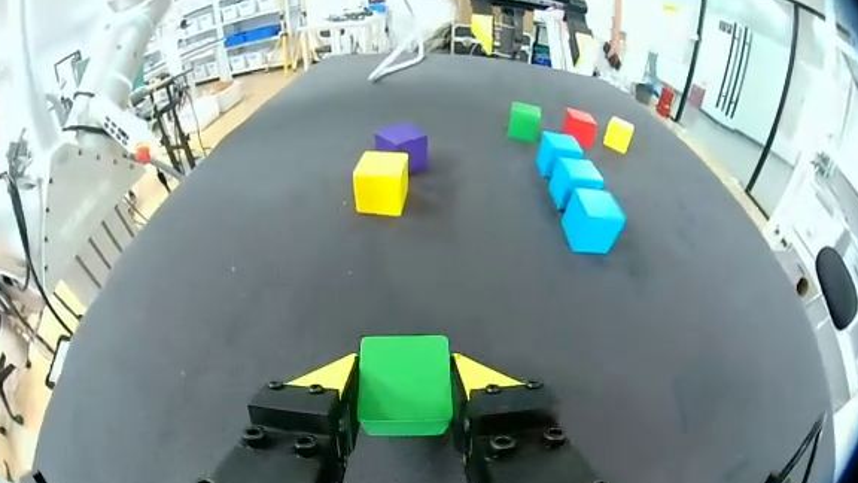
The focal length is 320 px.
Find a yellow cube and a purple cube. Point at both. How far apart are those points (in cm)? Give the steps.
Yellow cube: at (382, 173), depth ≈ 18.5 cm
Purple cube: at (401, 136), depth ≈ 22.4 cm
Gap across the image ≈ 3.9 cm
Depth gap = 22.4 - 18.5 = 3.9 cm
Distance = √(gap across the image² + depth gap²) = √(3.9² + 3.9²) = 5.5 cm
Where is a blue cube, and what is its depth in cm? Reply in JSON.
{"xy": [593, 221], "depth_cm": 16.8}
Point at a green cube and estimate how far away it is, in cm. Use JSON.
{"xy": [404, 395], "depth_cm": 8.6}
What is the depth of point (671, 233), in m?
0.200
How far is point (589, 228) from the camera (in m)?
0.171
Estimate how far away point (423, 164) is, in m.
0.244
